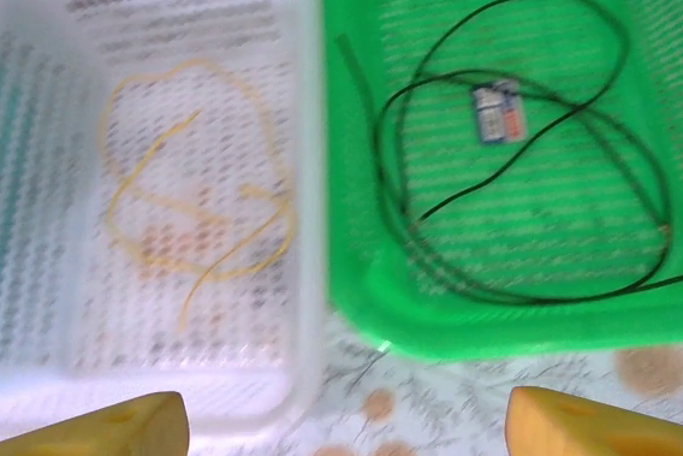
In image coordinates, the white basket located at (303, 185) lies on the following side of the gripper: left.
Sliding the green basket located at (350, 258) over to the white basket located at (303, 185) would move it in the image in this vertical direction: up.
